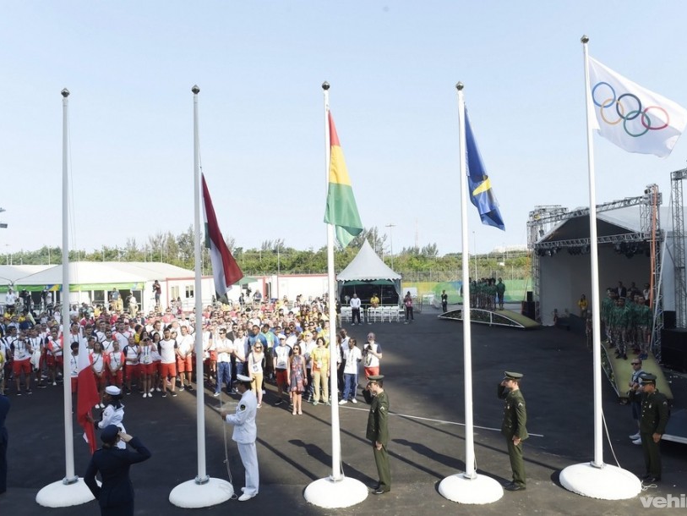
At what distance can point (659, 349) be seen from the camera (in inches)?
644

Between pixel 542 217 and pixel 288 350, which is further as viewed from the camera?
pixel 542 217

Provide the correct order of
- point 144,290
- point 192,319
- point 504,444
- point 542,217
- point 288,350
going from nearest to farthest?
point 504,444
point 288,350
point 192,319
point 542,217
point 144,290

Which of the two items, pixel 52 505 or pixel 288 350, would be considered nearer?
pixel 52 505

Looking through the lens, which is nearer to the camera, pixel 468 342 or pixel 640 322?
pixel 468 342

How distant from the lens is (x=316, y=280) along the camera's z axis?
1767 inches

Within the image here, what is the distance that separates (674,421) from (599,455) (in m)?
3.02

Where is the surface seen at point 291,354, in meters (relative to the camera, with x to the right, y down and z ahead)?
(-1.23, 2.29, 12.59)

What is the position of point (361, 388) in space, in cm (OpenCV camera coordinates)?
(47, 343, 1385)

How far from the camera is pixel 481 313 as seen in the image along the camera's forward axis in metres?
27.0

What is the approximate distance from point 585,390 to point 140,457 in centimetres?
1142

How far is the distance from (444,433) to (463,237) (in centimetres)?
437

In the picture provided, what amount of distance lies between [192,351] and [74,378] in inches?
112

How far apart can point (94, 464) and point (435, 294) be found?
3521 centimetres

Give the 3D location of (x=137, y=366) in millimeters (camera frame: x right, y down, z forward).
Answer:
(-5280, 2783, 13614)

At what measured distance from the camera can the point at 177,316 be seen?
75.7 ft

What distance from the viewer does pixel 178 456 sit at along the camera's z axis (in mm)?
9017

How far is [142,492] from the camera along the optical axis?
7529 mm

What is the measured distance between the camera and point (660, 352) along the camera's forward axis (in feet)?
53.1

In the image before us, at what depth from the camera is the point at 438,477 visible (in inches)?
311

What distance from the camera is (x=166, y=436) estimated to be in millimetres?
10065

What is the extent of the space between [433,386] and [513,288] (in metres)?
30.7

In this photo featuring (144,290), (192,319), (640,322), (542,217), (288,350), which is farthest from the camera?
(144,290)
